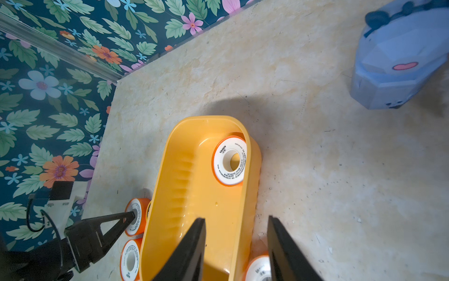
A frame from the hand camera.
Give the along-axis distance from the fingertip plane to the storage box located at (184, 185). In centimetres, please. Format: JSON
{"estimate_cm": 15.8}
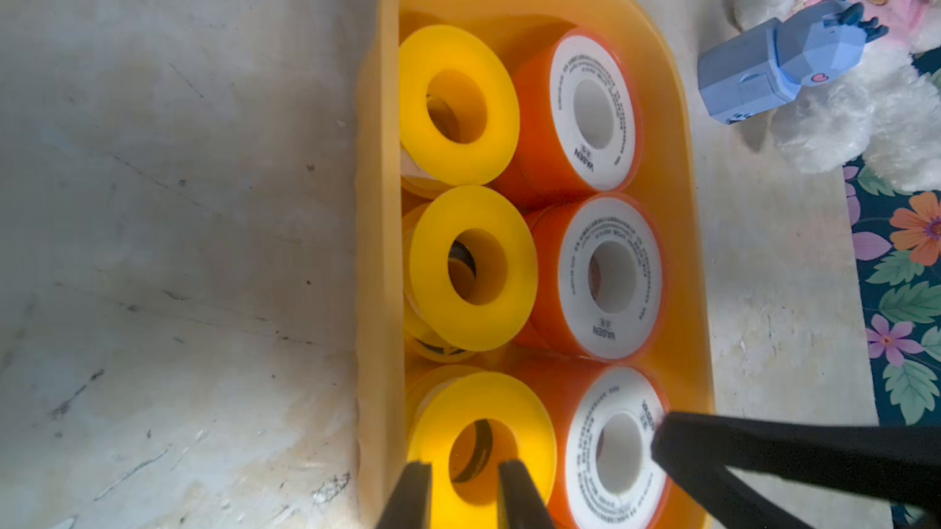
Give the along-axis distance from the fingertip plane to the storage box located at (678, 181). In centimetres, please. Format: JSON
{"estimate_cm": 13.4}
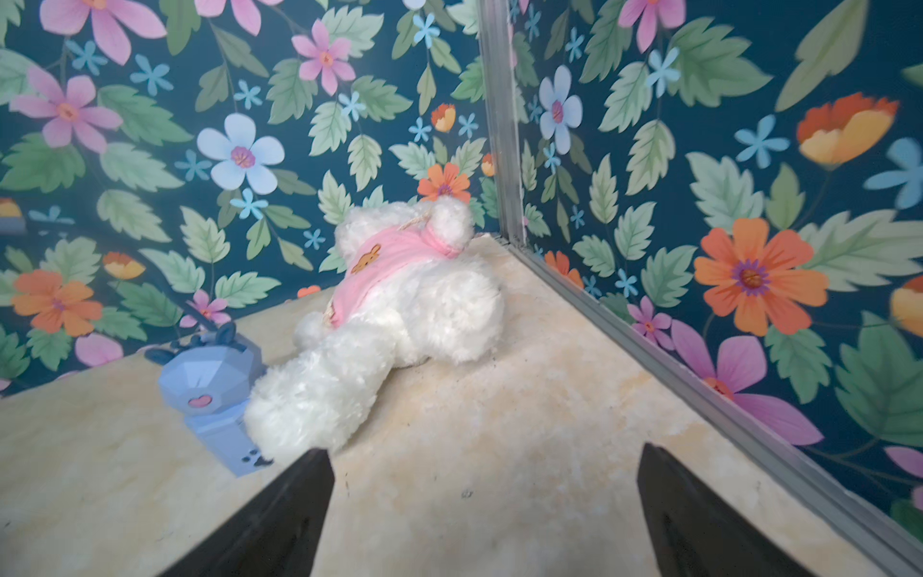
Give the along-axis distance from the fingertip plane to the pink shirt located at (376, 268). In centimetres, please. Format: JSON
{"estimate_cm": 20.7}
